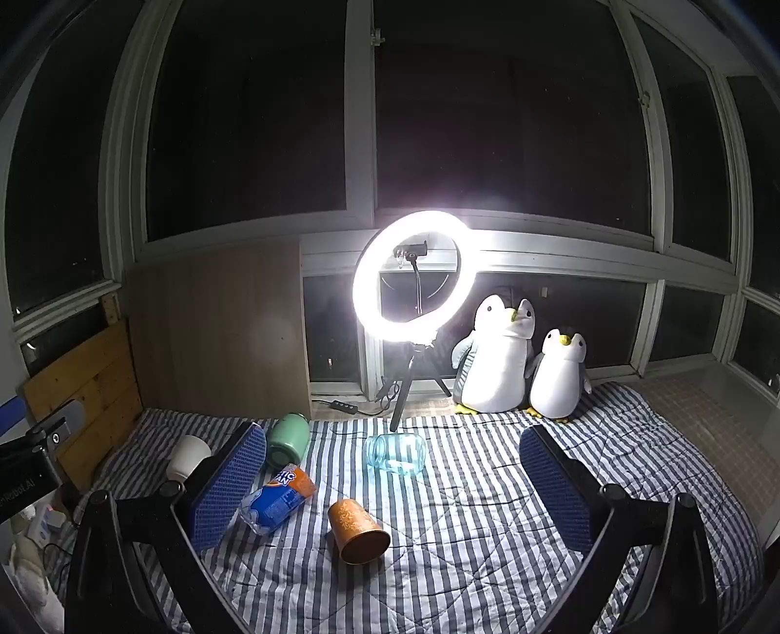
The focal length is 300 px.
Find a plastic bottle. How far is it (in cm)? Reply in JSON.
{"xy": [402, 454], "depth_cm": 53.5}
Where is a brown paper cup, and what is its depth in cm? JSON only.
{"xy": [364, 542], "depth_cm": 35.7}
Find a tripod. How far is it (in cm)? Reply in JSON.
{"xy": [418, 360], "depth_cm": 66.8}
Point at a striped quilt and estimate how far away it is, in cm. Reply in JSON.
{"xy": [475, 558], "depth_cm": 33.6}
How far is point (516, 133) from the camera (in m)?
0.571
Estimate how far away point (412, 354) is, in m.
0.667
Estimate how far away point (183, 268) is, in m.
0.594
